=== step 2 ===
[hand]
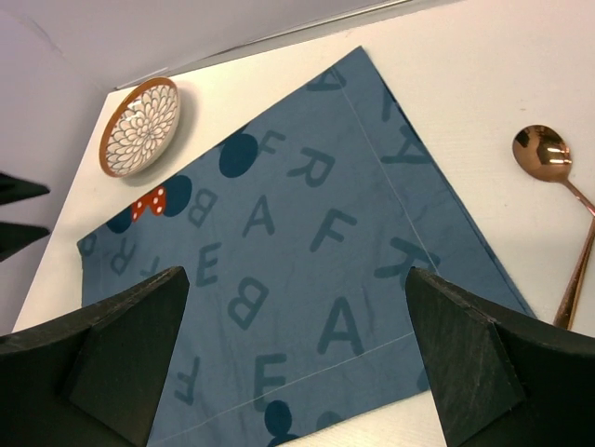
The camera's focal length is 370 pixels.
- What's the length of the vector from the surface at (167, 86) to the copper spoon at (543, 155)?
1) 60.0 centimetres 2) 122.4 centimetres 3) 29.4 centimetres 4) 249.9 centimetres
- 1
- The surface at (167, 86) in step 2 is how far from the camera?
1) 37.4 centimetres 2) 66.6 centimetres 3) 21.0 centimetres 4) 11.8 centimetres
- 2
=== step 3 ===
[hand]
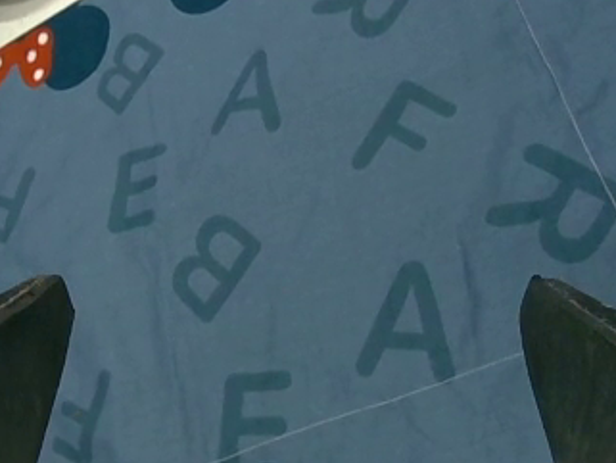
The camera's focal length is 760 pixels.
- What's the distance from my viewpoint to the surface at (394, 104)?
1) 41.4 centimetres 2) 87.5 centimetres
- 1
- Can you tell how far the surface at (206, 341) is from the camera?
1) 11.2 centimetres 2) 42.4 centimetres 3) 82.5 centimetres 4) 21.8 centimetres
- 2
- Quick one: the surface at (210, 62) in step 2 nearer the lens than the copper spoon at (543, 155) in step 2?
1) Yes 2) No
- 2
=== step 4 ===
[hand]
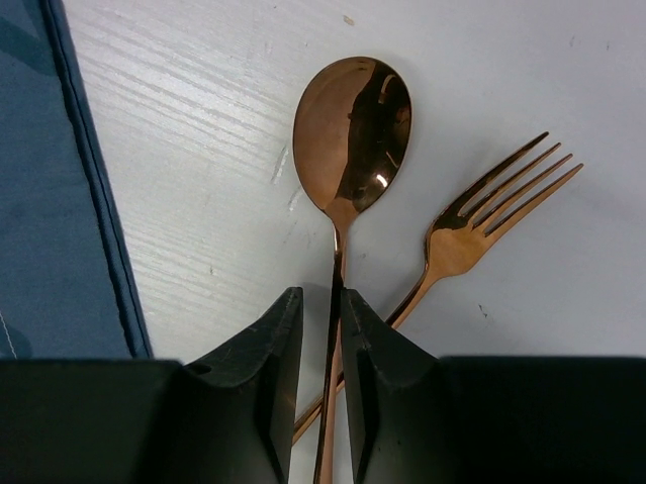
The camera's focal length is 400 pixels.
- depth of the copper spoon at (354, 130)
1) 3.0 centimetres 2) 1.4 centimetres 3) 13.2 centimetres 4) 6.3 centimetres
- 3
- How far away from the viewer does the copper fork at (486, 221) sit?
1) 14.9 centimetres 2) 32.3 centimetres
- 1
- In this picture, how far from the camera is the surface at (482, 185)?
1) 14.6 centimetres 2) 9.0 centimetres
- 1
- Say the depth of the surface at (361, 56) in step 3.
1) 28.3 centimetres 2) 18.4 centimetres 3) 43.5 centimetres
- 3
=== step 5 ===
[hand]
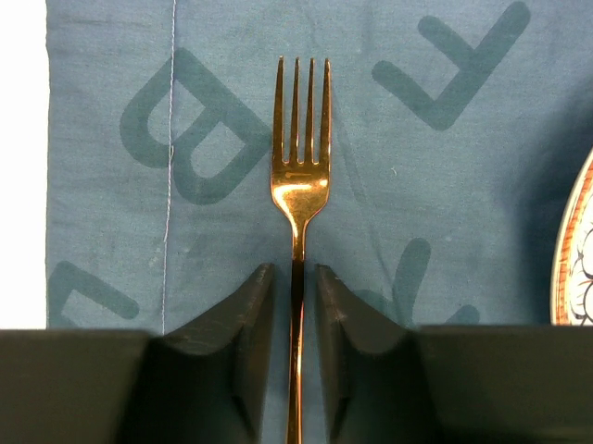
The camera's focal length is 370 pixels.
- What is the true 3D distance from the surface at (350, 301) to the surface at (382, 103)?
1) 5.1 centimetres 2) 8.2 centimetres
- 2
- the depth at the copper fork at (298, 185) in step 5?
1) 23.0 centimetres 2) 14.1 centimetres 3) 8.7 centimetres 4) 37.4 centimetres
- 2
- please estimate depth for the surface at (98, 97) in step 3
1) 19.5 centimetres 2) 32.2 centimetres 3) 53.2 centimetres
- 3
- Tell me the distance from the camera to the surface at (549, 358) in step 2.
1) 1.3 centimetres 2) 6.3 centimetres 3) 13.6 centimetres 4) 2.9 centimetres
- 2
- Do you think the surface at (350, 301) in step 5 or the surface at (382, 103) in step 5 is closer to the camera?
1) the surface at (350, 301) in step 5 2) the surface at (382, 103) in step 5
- 1
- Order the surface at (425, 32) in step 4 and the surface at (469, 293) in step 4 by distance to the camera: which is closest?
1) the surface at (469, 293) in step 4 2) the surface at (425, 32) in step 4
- 2
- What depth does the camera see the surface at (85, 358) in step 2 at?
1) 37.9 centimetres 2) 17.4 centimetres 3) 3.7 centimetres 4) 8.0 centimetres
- 4
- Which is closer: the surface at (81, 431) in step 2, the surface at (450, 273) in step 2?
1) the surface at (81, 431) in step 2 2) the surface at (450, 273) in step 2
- 1
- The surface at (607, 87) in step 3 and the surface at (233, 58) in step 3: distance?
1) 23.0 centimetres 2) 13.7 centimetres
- 1
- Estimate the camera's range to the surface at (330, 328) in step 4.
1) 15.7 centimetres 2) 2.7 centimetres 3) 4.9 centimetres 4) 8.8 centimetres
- 1
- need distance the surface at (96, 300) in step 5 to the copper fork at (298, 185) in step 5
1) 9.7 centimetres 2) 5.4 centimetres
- 1
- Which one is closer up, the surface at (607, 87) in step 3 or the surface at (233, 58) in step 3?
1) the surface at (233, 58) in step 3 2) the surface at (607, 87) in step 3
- 2
